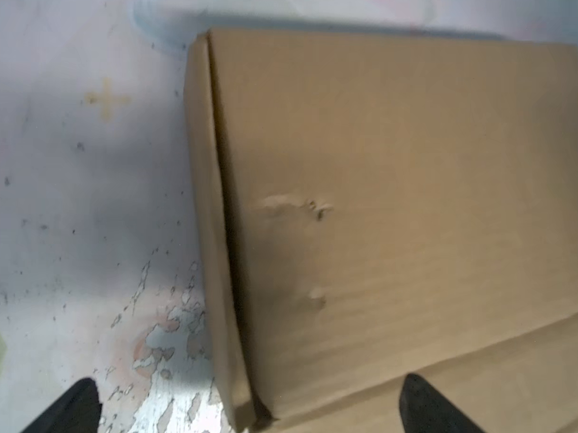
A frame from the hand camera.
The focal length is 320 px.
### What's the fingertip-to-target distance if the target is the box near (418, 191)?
127 mm

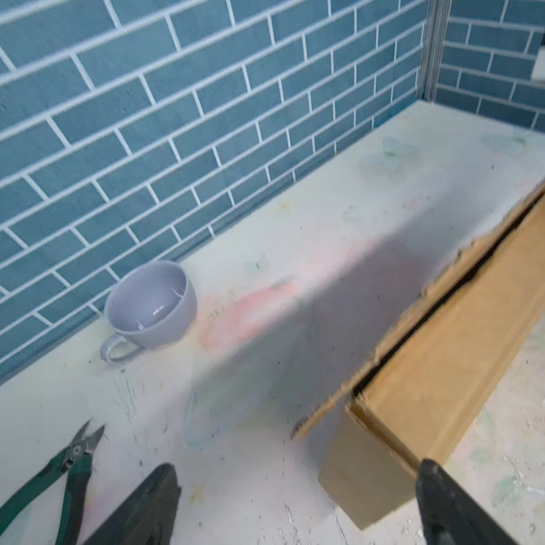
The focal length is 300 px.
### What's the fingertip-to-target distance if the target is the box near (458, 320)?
138 mm

